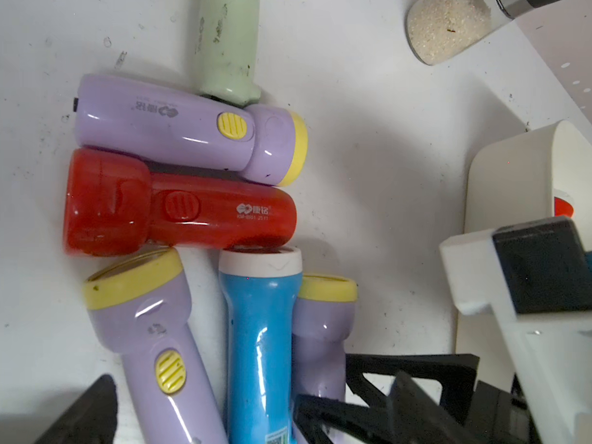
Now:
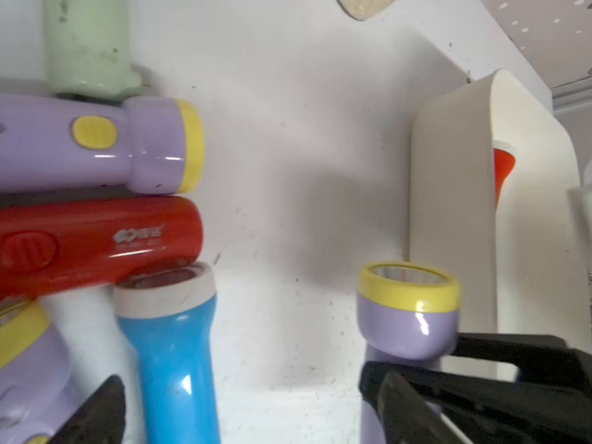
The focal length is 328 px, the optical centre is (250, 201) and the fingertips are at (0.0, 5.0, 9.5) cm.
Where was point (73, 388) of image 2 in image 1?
[188, 328]
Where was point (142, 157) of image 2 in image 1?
[261, 151]
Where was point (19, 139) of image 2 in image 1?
[184, 122]
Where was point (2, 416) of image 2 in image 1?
[157, 323]
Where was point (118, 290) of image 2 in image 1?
[228, 254]
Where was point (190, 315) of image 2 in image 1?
[280, 284]
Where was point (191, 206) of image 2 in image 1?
[289, 197]
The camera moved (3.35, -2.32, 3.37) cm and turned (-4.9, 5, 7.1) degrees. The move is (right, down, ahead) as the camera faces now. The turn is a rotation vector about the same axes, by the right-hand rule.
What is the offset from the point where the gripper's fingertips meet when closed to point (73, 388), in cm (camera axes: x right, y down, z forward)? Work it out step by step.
Match in image 1: (188, 328)
Lens distortion: small
Without the rotation = (188, 328) rotated by (4.9, -5, -7.1) degrees = (175, 307)
Shift in x = 175 - 73 = 102 px
Pixels from centre = 175 - 250 = -75 px
Depth = (focal length · move right - pixels from centre · move ahead) / shift = (328 · 3.35 - (-75) · 3.37) / 102 = (1098.8 - (-252.75)) / 102 = 1351.55 / 102 = 13.3 cm
Right of the camera ≈ -7.3 cm
Down from the camera ≈ 7.1 cm
From the fingertips = (right, down, depth) - fingertips = (-7.3, 7.1, 13.3) - (0.0, 5.0, 9.5) = (-7.3, 2.1, 3.8) cm
Is that point where the fingertips would close? no
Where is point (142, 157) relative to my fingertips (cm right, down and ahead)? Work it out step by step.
Match in image 1: (261, 151)
Lens distortion: small
Without the rotation = (261, 151) rotated by (4.9, -5, -7.1) degrees = (224, 123)
Shift in x = 224 - 142 = 82 px
Pixels from centre = 224 - 250 = -26 px
Depth = (focal length · move right - pixels from centre · move ahead) / shift = (328 · 3.35 - (-26) · 3.37) / 82 = (1098.8 - (-87.62)) / 82 = 1186.42 / 82 = 14.5 cm
Right of the camera = (x - centre x) · depth / focal length = (142 - 250) · 14.5 / 328 = -4.8 cm
Down from the camera = (y - centre y) · depth / focal length = (157 - 201) · 14.5 / 328 = -1.9 cm
From the fingertips = (right, down, depth) - fingertips = (-4.8, -1.9, 14.5) - (0.0, 5.0, 9.5) = (-4.8, -6.9, 5.0) cm
Is that point where the fingertips would close? no
